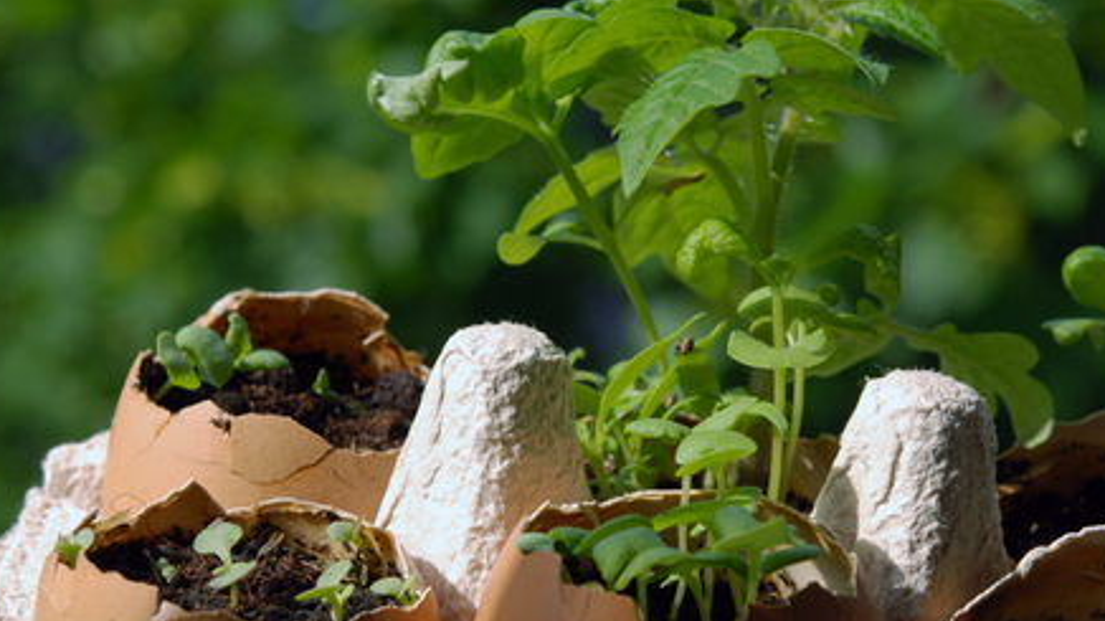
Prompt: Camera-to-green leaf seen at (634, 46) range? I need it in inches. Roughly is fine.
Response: The depth at the green leaf seen at (634, 46) is 9 in.

